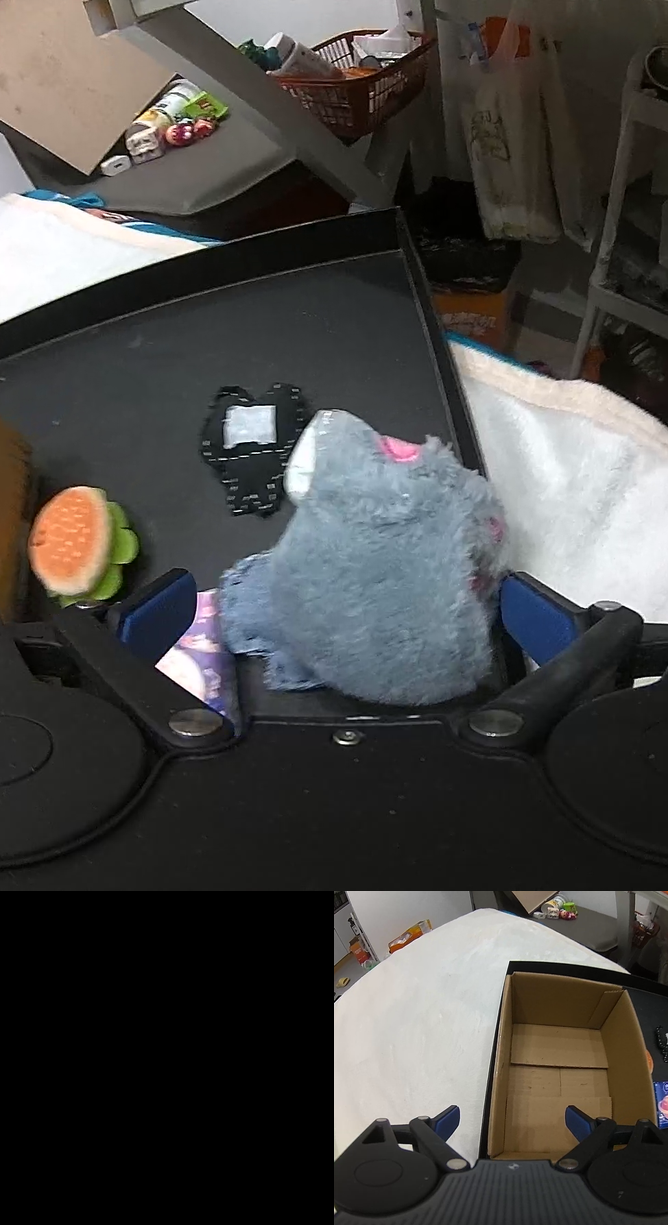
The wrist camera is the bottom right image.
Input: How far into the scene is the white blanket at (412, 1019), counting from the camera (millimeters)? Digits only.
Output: 341
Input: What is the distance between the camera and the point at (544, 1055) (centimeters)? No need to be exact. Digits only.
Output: 27
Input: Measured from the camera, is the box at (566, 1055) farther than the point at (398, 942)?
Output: no
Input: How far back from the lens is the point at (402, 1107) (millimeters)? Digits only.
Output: 261
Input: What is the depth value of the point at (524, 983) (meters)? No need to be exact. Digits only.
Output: 0.22
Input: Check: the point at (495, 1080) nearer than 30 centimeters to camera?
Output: yes
